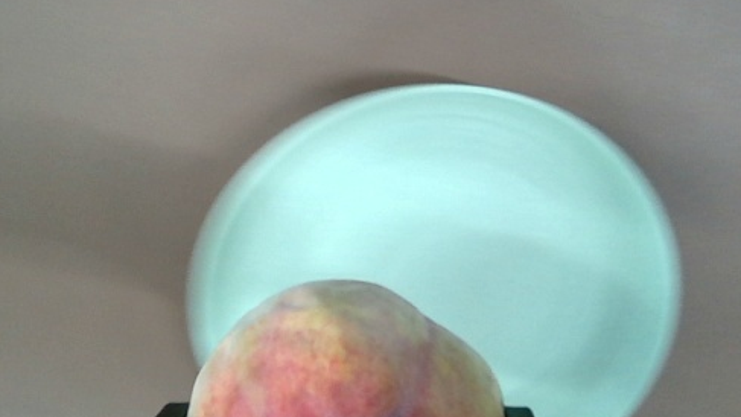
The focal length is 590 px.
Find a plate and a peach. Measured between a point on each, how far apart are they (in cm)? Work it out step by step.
Plate: at (481, 201), depth: about 27.7 cm
Peach: at (335, 361), depth: about 12.3 cm
Offset in the image plane: about 6.5 cm
Depth offset = 27.7 - 12.3 = 15.4 cm
Distance = sqrt(offset in the image plane^2 + depth offset^2) = sqrt(6.5^2 + 15.4^2) = 16.7 cm
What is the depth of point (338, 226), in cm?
27.9
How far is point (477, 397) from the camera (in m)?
0.134
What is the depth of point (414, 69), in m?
0.261
